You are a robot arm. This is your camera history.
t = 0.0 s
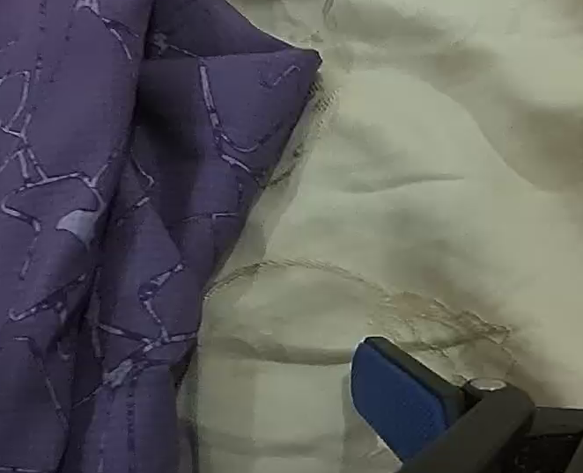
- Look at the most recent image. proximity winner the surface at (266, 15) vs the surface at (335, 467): The surface at (335, 467)
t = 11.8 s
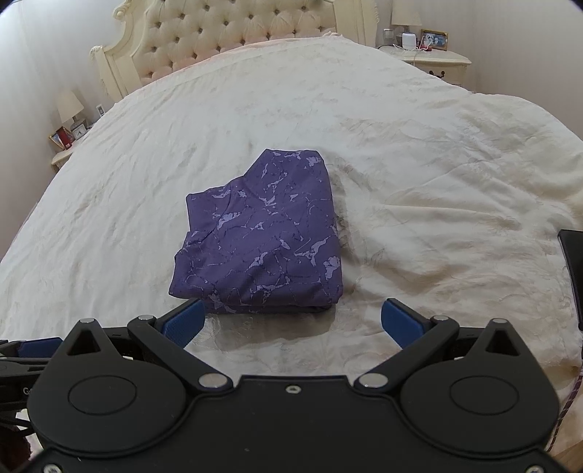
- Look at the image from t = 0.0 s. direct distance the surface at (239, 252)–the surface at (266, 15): 8 cm
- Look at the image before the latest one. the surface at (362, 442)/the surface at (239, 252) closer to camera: The surface at (362, 442)
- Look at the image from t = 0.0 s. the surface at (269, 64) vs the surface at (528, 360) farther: The surface at (269, 64)
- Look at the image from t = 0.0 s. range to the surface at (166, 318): 17 cm
